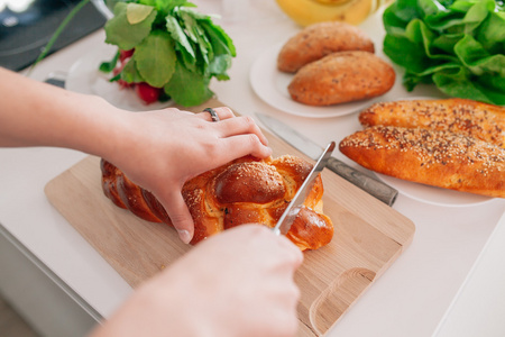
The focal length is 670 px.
| real distance the knife handle seen at (364, 181) to the white ceramic plate seen at (281, 94) | 8.6 in |
| the braided challah bread camera range | 29.2 in |
| the spot at pixel (455, 72) depth estimate | 37.0 in |
| the bread roll on plate seen at (341, 79) camera depth | 36.6 in |
| the white ceramic plate seen at (281, 94) z distance from camera | 39.0 in |
| range to the kitchen knife seen at (332, 162) | 34.2 in |
